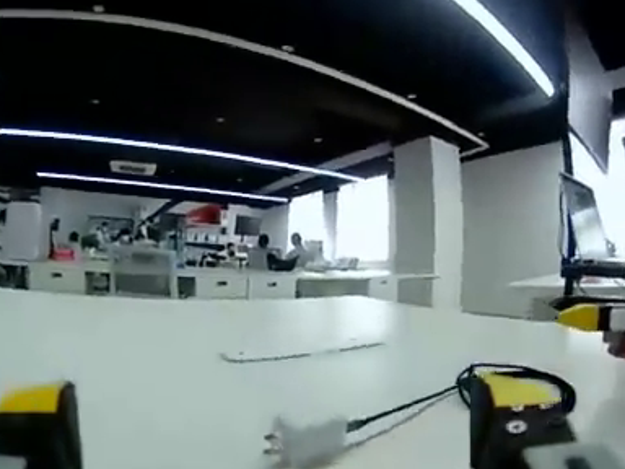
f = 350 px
Distance of the spot at pixel x=209, y=243 relative to the charger adapter near x=306, y=442?
About 5.88 m.

closest to cam between the spot at pixel x=441, y=191 and the charger adapter near x=306, y=442?
The charger adapter near x=306, y=442.

Tell me the distance from the viewpoint to the spot at pixel x=69, y=333.
About 0.45 m.

So how far away from us is the spot at pixel x=209, y=243 in this picture?
About 5.81 m.

Which is the more distant of the spot at pixel x=542, y=215 and the spot at pixel x=262, y=56?
The spot at pixel x=542, y=215.

Report the depth value at the spot at pixel x=340, y=181.
About 6.17 m.

